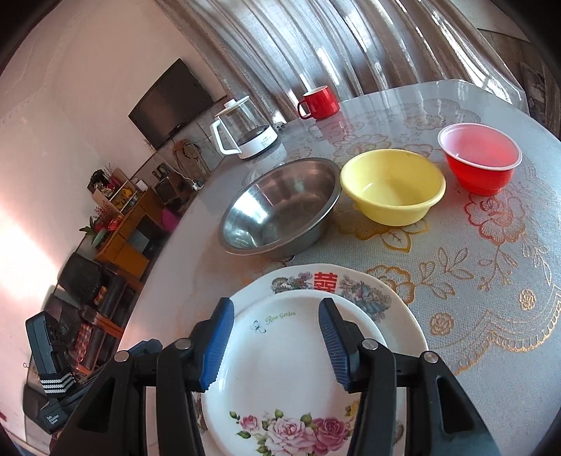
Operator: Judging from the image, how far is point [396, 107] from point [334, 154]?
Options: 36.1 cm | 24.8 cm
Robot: 24.8 cm
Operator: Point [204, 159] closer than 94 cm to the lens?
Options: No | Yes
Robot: No
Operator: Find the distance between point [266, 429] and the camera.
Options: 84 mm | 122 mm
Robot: 122 mm
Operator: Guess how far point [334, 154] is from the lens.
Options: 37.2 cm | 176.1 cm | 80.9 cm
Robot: 37.2 cm
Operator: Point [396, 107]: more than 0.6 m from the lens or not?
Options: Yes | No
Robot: No
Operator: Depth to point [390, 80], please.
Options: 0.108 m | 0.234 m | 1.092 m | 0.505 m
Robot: 1.092 m
